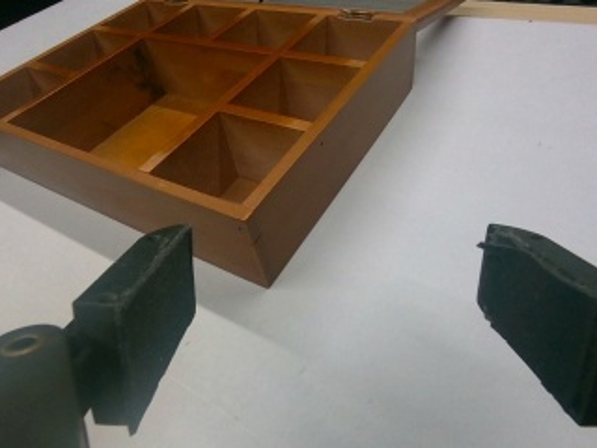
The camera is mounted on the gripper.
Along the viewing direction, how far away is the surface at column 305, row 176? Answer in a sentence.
The surface at column 305, row 176 appears at a camera distance of 19.4 centimeters.
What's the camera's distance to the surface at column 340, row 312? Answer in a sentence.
Judging by eye, the surface at column 340, row 312 is 18.6 centimeters from the camera.
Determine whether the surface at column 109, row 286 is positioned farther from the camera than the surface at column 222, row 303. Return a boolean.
False
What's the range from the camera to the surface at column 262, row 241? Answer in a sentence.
In camera coordinates, the surface at column 262, row 241 has a depth of 17.9 centimeters.
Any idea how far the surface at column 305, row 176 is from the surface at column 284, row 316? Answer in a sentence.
The straight-line distance between the surface at column 305, row 176 and the surface at column 284, row 316 is 6.6 centimeters.
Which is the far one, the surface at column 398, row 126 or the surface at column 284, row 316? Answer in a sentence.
Between the surface at column 398, row 126 and the surface at column 284, row 316, the object deeper in the scene is the surface at column 398, row 126.
